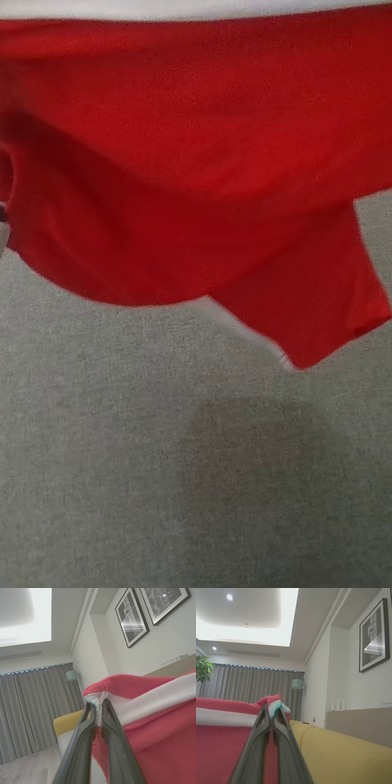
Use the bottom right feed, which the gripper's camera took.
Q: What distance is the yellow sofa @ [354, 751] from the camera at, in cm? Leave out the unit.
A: 63.8
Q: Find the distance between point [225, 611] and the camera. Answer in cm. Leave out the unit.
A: 243.7
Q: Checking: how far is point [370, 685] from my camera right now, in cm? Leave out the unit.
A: 153.3
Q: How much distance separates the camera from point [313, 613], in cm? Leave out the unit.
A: 225.4
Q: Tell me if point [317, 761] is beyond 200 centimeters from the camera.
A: No.
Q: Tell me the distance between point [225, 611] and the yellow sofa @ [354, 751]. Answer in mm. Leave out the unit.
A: 2932
